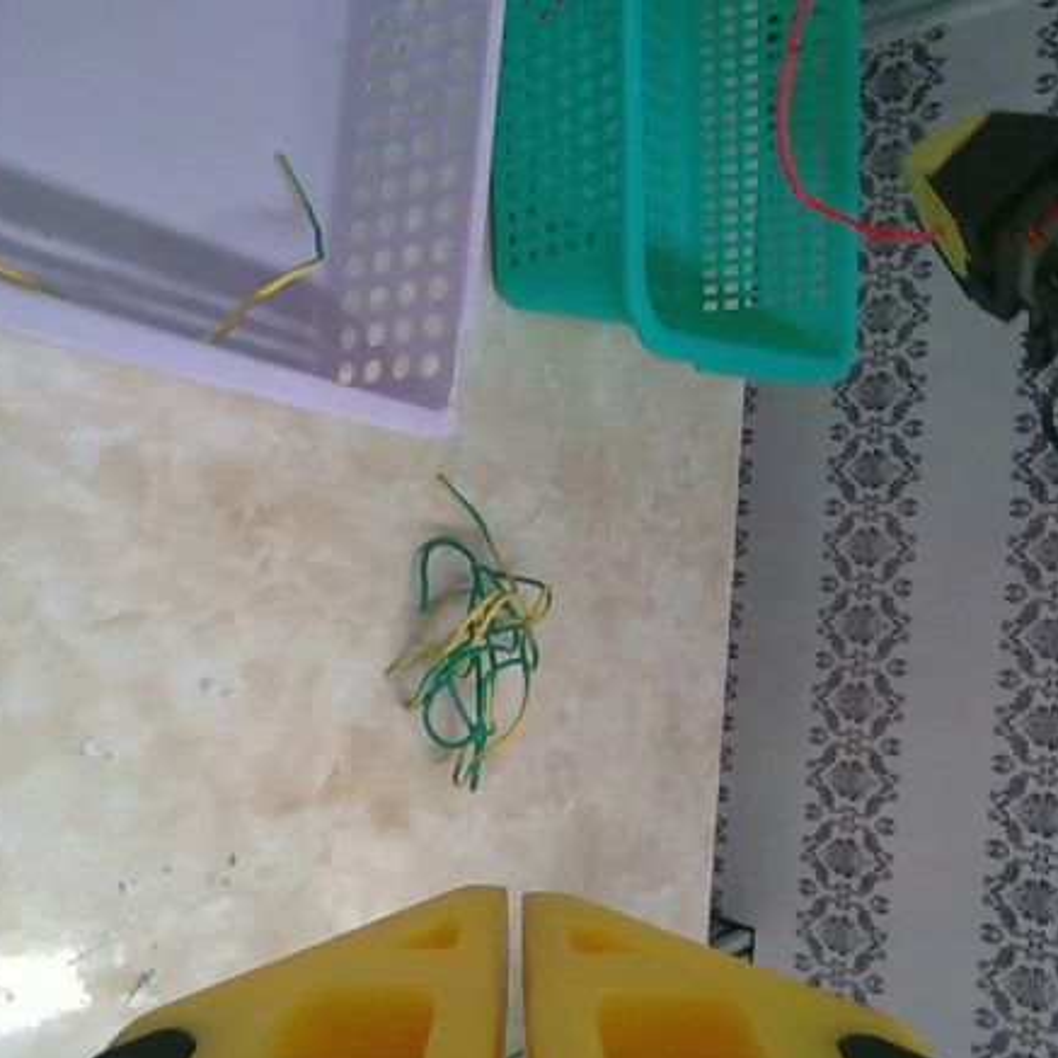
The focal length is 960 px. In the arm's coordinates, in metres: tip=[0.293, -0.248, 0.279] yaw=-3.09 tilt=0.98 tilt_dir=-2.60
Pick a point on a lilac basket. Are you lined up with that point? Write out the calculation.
Lilac basket: at (405, 243)
Going straight down, the gripper lands: left of the image
Error right in the image ~ 0.200 m
Error up in the image ~ 0.155 m
Image right, in the arm's axes = (cos(yaw), sin(yaw)) = (cos(-3.09), sin(-3.09)) = (-0.999, -0.052)
Image up, in the arm's axes = (-sin(yaw), cos(yaw)) = (0.052, -0.999)
Move = error right * image right + error up * image up = 0.200 * (-0.999, -0.052) + 0.155 * (0.052, -0.999) = (-0.192, -0.165) m
New position = tip + move = (0.293, -0.248) + (-0.192, -0.165) = (0.101, -0.413) m
Distance to move = sqrt((-0.192)**2 + (-0.165)**2) = 0.253 m
Lined up (within 0.02 m)? 0.253 >= 0.02, so no
